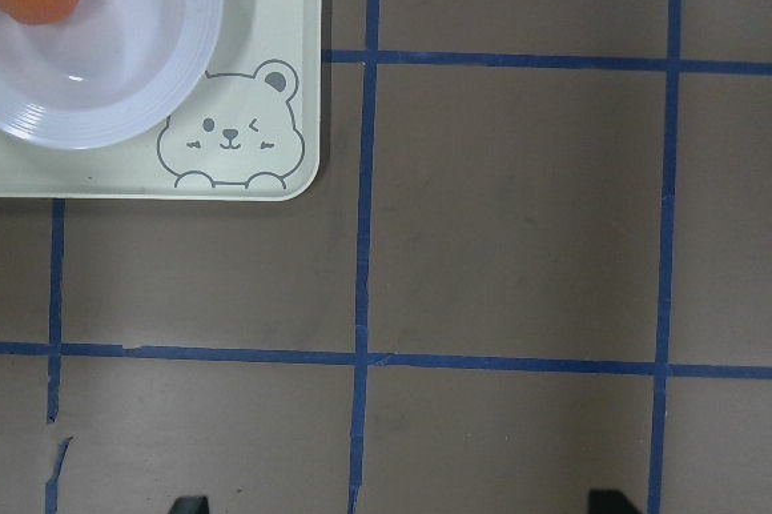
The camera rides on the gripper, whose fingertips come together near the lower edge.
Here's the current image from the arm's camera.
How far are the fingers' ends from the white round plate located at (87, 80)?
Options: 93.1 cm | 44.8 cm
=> 44.8 cm
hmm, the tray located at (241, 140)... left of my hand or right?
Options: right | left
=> left
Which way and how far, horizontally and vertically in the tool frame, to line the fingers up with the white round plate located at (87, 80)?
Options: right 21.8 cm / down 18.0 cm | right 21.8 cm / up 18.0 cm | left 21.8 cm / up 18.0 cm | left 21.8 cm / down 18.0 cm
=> left 21.8 cm / up 18.0 cm
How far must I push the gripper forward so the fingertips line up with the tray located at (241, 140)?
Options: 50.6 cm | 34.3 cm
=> 34.3 cm
